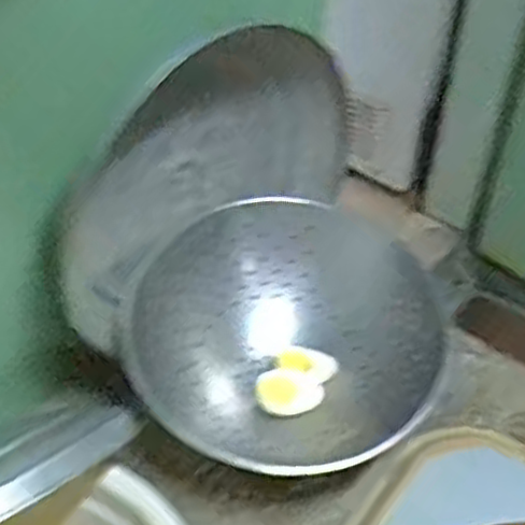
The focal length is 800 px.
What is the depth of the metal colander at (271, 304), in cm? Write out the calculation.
Edge pixels: (128, 337), (446, 337)
Physical span ≈ 25.1 cm
Span in the image = 446 - 128 = 318 px
Distance from the camera = focal length × physical span / span in the image = 800 × 25.1 / 318 = 63.1 cm
